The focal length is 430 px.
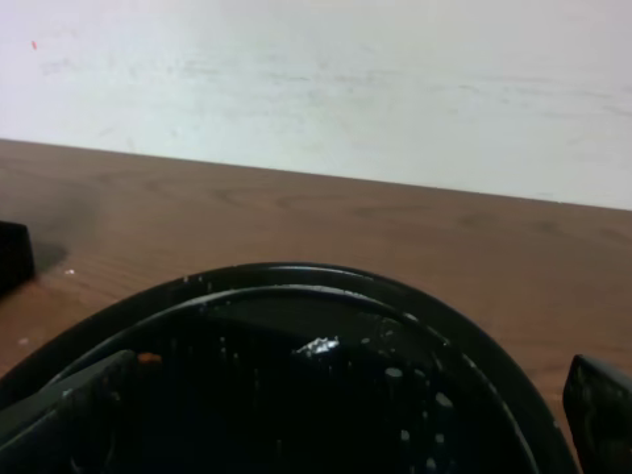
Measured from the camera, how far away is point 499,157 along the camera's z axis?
57.4 centimetres

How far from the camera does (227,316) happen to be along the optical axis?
1.178 feet

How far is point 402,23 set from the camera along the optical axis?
1.754 feet

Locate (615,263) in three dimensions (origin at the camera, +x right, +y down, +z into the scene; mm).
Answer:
(322, 29, 433)

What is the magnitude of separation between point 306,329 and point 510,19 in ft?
1.47

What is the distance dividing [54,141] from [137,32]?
0.958 feet

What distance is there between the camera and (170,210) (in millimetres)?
556

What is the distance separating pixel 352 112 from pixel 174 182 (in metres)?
0.28

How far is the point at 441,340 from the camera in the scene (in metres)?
0.33

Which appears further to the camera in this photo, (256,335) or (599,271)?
(599,271)

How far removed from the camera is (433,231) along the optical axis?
0.50 m

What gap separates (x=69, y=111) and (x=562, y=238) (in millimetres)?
795

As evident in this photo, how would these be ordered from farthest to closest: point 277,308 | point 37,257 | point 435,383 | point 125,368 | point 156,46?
point 156,46 → point 37,257 → point 277,308 → point 435,383 → point 125,368

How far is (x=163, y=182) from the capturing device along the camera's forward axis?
634 mm

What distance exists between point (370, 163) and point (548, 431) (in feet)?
1.48

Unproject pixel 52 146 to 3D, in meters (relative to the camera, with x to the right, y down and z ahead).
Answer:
(-0.459, -0.158, 0.779)

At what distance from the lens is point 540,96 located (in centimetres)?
52.6

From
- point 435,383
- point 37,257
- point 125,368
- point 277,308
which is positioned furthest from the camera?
point 37,257

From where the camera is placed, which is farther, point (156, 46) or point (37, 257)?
point (156, 46)

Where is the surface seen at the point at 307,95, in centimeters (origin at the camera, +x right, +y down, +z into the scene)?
(-1.1, -20.2, 61.3)

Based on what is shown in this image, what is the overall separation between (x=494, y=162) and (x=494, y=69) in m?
0.12

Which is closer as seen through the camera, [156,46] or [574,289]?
[574,289]

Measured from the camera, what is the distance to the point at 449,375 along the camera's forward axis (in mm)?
299
